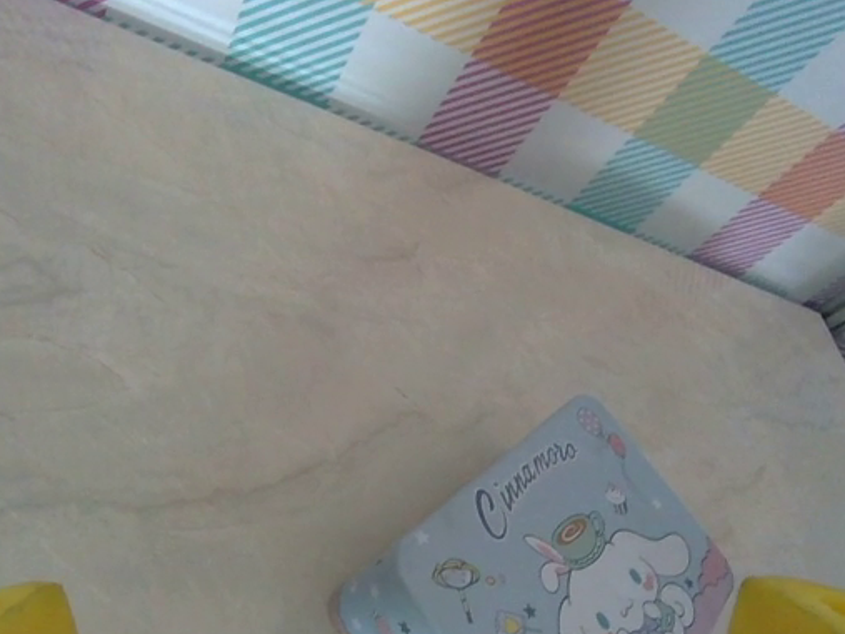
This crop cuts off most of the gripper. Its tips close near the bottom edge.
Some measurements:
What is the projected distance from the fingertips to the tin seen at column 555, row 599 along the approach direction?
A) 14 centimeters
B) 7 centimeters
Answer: A)
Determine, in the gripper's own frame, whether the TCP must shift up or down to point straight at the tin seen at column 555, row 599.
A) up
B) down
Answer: B)
